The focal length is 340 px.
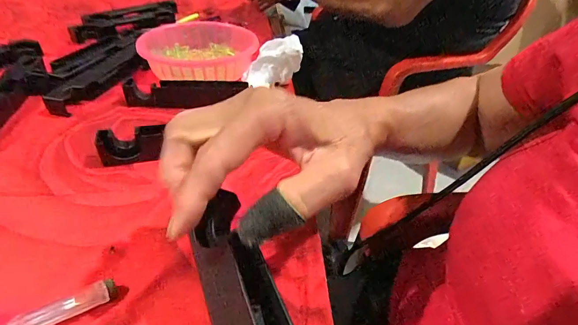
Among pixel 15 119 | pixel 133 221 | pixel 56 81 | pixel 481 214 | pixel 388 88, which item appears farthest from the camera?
pixel 388 88

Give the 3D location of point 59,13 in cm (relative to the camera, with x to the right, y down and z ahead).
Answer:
(-48.8, -31.8, 73.2)

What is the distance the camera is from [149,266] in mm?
256

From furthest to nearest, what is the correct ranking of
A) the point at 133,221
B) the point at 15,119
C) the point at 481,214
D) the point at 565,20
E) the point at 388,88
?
the point at 565,20
the point at 388,88
the point at 15,119
the point at 133,221
the point at 481,214

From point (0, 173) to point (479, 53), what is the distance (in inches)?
29.35

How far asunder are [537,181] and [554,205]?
22 mm

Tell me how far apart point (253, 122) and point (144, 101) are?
314 millimetres

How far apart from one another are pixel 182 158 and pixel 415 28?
57.1 centimetres

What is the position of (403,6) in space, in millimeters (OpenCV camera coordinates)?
(201, -272, 601)

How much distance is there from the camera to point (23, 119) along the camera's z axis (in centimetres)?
39.6

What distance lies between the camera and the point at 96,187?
32.0 cm

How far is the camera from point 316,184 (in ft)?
0.578

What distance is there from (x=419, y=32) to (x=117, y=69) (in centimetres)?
51.2

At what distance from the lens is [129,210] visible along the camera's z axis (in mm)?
296

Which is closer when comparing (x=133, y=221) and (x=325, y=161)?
(x=325, y=161)

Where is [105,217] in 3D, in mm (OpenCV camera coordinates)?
(-154, 46, 289)

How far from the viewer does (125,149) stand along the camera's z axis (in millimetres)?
352

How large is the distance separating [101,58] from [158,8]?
11.54 inches

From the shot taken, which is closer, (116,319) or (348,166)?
(348,166)

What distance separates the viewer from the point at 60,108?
1.377ft

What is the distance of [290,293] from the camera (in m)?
0.244

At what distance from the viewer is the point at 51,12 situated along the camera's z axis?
732 millimetres

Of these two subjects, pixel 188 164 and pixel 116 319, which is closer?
pixel 188 164
